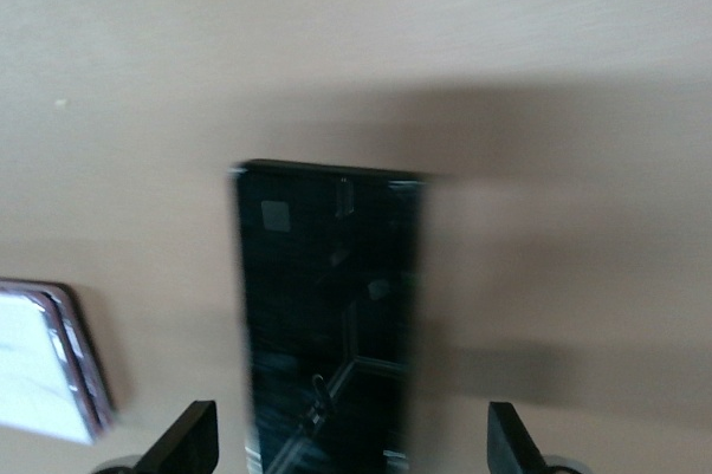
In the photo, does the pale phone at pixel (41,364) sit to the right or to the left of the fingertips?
Left.
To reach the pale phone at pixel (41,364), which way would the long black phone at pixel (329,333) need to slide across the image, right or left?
Left.
